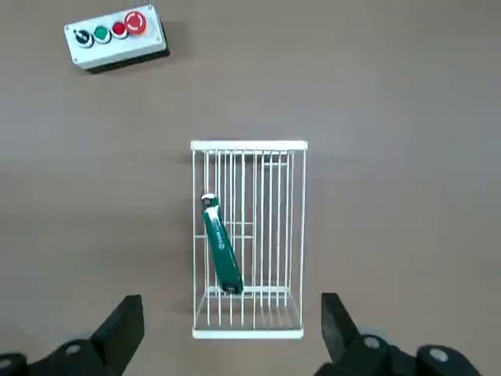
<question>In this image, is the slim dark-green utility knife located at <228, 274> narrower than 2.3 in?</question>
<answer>Yes</answer>
